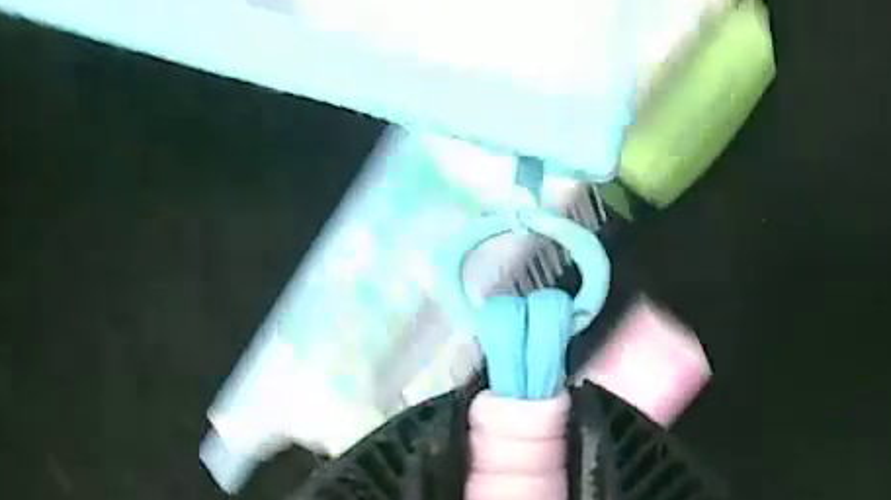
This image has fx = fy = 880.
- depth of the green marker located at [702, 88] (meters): 0.18
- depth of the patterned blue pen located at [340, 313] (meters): 0.18
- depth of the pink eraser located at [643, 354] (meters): 0.19
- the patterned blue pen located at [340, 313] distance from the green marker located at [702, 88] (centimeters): 9
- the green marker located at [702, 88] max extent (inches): 2
